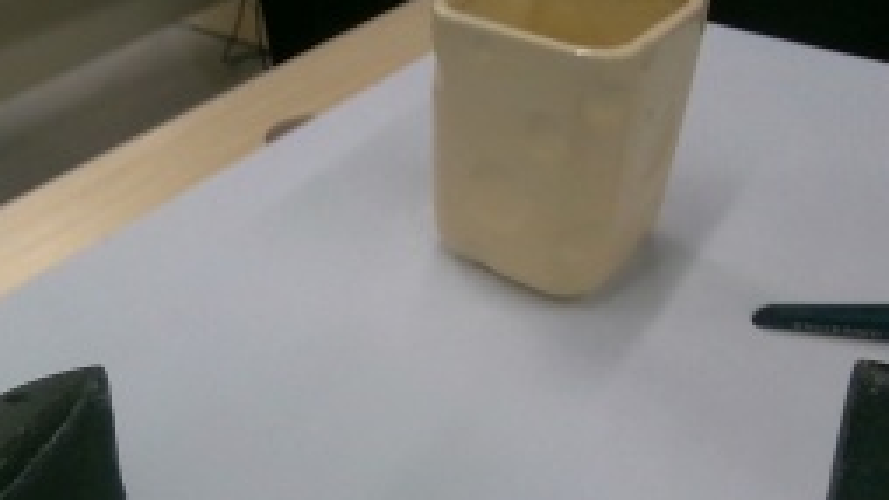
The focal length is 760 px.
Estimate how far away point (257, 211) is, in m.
0.37
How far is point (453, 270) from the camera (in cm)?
33.5
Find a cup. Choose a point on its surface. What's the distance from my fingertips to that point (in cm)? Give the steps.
Where the fingertips would meet: at (464, 393), depth ≈ 11.4 cm
Cup: at (575, 176), depth ≈ 27.0 cm
Ahead = object depth − fingertip depth = 27.0 − 11.4 = 15.6 cm
Right of the fingertips ≈ 5.3 cm
Down from the fingertips ≈ -6.7 cm
Straight-line distance = √(ahead² + right² + down²) = √(15.6² + 5.3² + (-6.7)²) = 17.8 cm
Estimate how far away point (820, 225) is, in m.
0.35
